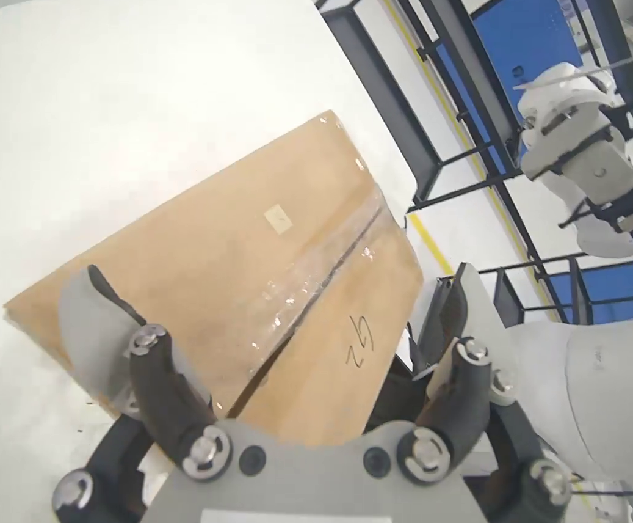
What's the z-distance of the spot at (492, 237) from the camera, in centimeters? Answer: 289.0 cm
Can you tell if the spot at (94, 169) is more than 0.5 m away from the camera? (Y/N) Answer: N
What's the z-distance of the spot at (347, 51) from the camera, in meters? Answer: 1.029 m
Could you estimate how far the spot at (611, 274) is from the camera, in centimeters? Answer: 288.6 cm
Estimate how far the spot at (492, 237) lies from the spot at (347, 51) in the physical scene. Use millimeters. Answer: 2548 mm
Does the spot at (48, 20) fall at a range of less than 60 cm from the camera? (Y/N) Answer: Y
